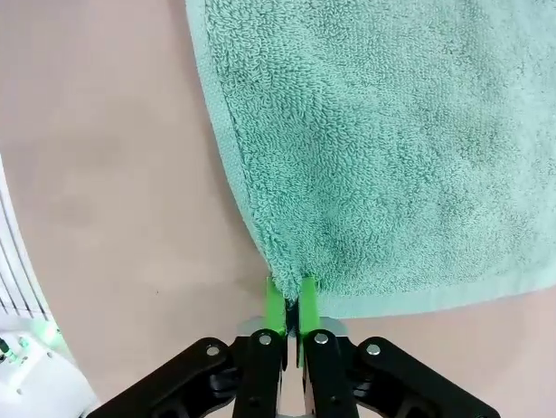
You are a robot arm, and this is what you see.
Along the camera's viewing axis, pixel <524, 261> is 14.1 cm out.
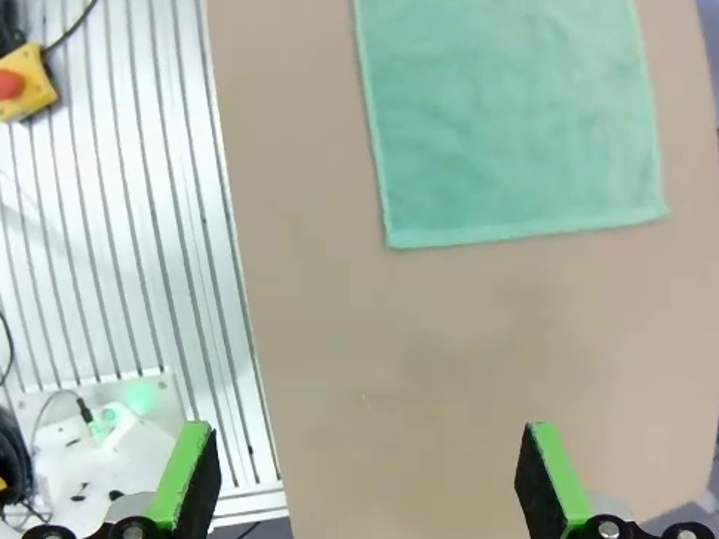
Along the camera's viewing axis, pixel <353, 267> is 52.4 cm out.
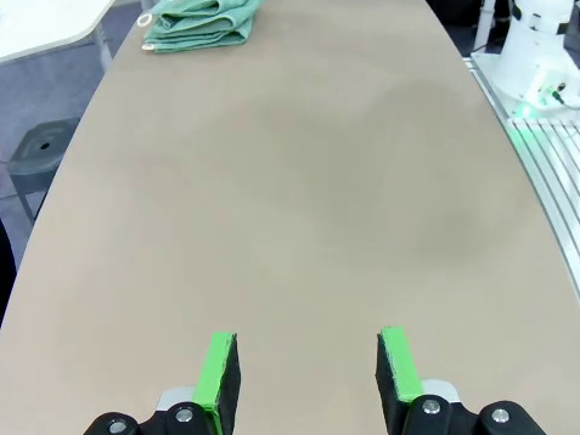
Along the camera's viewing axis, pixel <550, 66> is 71.4 cm out.
